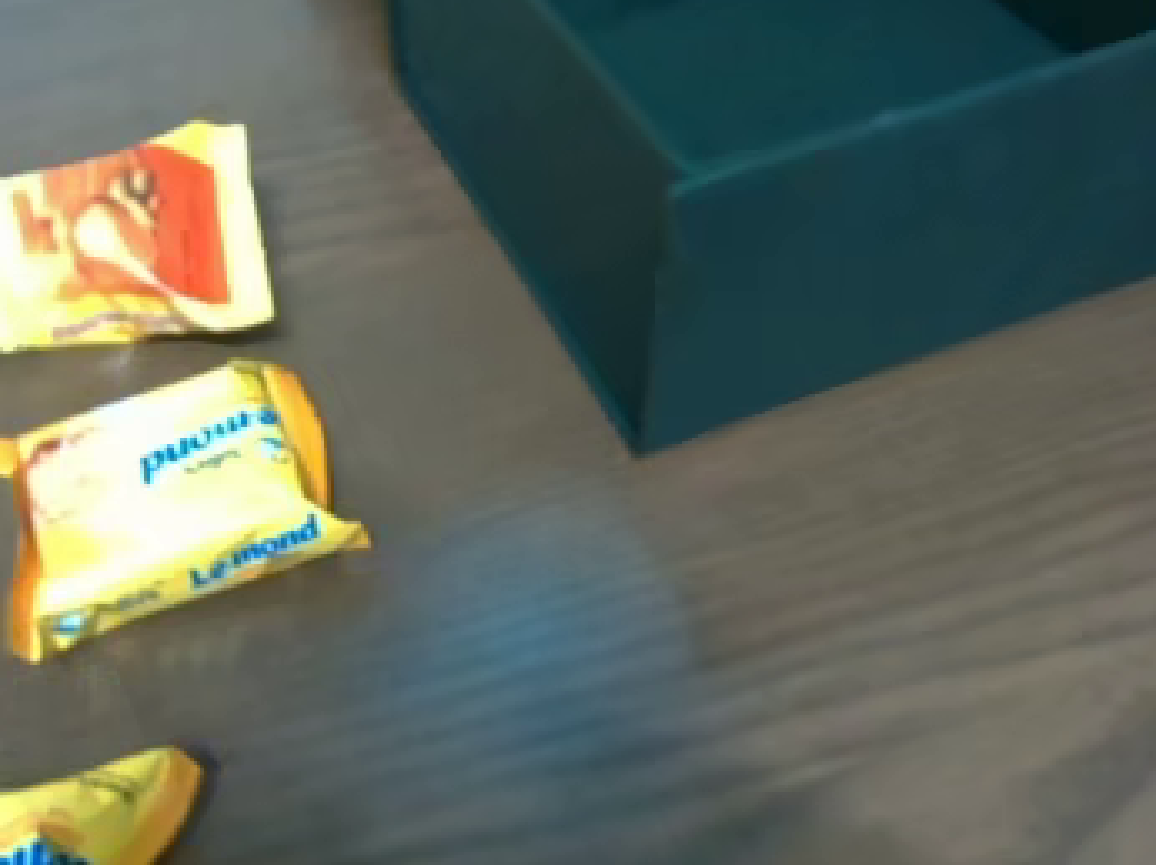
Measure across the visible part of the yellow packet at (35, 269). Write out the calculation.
Physical size ~ 4.5 cm
Edges: (25, 173), (44, 346)
Size in the image = sqrt((44 - 25)**2 + (346 - 173)**2) = 174 px
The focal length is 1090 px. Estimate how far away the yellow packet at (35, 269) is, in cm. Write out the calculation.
Distance from the camera = focal length * physical size / size in the image = 1090 * 4.5 / 174 = 28.2 cm
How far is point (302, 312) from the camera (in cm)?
30.1
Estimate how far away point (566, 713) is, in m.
0.224
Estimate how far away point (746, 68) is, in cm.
34.8
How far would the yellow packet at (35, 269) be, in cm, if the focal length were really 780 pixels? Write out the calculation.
Distance from the camera = focal length * physical size / size in the image = 780 * 4.5 / 174 = 20.2 cm
